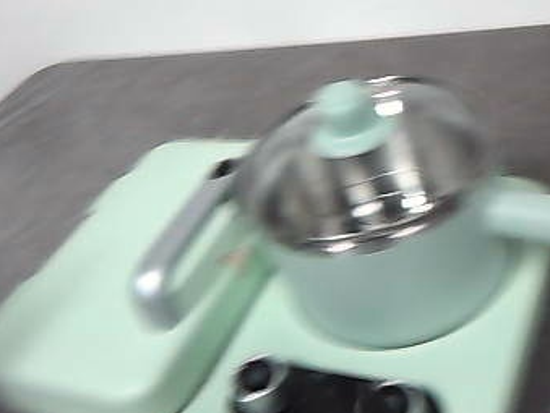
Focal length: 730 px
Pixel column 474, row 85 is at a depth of 70.9 cm.
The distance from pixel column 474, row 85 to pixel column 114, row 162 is 39.8 cm.
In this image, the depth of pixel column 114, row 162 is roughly 83.3 cm.
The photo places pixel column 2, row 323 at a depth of 52.8 cm.
